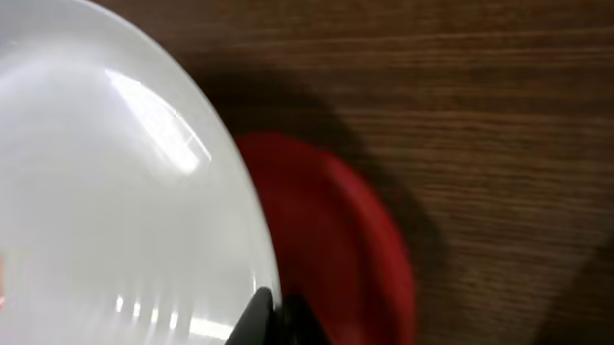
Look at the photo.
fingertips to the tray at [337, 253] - 1.2 in
